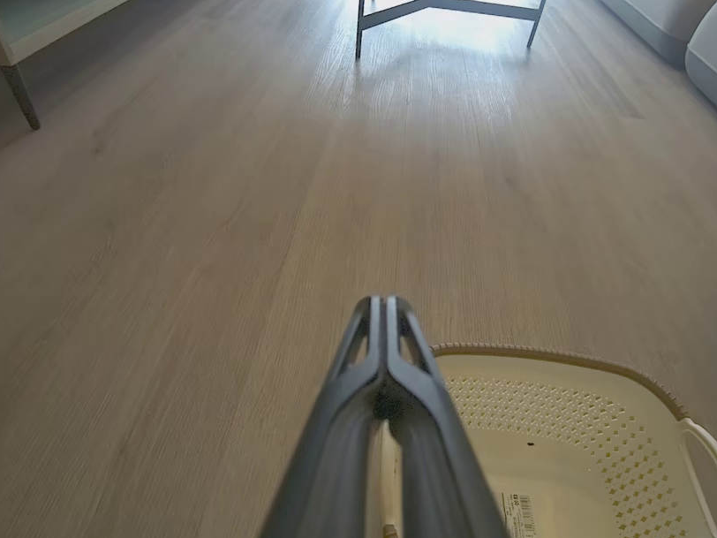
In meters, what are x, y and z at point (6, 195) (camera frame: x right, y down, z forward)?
(-0.644, -0.135, 0.825)

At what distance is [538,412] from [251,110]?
92.7cm

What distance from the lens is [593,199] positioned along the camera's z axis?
2.929ft

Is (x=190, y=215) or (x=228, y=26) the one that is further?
(x=228, y=26)

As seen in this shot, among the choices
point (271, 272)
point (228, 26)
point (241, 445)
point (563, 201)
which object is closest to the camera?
point (241, 445)

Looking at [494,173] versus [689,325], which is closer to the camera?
[689,325]

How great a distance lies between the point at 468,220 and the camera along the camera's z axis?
2.713ft

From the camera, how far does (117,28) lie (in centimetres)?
135.3

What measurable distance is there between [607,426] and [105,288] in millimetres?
720

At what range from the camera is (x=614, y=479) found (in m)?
0.468

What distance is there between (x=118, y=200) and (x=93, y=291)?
8.51 inches

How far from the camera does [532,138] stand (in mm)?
1050

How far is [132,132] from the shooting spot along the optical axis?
976 mm

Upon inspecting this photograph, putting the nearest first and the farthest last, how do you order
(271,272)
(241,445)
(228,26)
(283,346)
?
(241,445) < (283,346) < (271,272) < (228,26)

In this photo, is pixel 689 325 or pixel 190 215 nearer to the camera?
pixel 689 325

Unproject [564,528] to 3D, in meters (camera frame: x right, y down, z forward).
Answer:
(0.224, 0.283, 0.455)

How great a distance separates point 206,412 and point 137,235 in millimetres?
368

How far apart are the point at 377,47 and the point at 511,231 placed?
89.3cm

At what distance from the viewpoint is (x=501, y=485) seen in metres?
0.484

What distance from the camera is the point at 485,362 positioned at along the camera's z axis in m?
0.438

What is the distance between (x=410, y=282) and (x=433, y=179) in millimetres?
300

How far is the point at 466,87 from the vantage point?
4.015 ft

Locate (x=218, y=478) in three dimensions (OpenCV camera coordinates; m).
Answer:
(-0.158, 0.237, 0.509)
